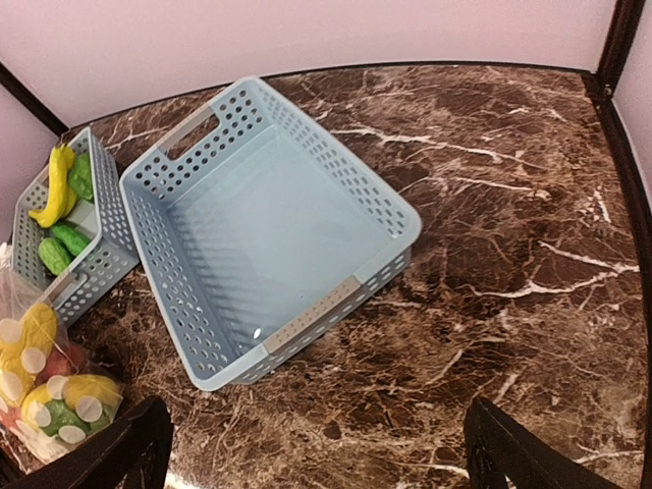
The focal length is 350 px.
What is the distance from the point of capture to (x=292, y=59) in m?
0.496

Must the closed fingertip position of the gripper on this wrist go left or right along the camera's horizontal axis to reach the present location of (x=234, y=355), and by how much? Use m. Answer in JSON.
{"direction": "left", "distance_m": 0.079}

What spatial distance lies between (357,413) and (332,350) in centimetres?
6.0

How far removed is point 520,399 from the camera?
0.236 m

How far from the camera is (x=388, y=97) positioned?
418mm

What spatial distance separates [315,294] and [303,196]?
11.5 cm

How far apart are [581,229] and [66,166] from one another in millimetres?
696

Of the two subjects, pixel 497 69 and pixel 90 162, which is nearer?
pixel 497 69

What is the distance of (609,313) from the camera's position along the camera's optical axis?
0.237 m

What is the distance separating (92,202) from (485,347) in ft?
1.794

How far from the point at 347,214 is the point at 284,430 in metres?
0.218

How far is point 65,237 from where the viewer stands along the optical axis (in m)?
0.454

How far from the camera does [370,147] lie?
0.390 meters

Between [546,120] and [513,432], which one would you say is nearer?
[513,432]

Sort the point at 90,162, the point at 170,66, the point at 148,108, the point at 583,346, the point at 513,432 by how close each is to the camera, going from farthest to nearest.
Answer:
the point at 148,108 → the point at 170,66 → the point at 90,162 → the point at 583,346 → the point at 513,432

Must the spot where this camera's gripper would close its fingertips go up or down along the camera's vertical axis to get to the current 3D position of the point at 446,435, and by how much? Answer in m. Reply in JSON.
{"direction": "down", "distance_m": 0.103}

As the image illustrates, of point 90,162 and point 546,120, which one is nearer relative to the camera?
point 546,120

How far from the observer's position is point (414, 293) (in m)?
0.304

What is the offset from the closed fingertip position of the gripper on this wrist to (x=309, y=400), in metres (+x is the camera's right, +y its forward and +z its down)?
(-0.007, 0.195, 0.085)

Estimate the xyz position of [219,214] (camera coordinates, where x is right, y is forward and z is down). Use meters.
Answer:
(-0.115, 0.406, -0.037)

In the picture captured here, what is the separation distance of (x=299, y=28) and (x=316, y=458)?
1.752 ft

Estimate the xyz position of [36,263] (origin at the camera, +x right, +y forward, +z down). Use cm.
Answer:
(-46.0, 44.5, 3.0)

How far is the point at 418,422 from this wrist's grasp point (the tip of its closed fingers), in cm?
20.4

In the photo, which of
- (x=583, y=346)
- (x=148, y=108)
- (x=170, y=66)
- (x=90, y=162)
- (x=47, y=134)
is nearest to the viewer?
(x=583, y=346)

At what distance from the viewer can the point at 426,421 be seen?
0.253 m

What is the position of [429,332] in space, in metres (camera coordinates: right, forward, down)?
(0.098, 0.285, 0.075)

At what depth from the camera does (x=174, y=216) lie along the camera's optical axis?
0.427 meters
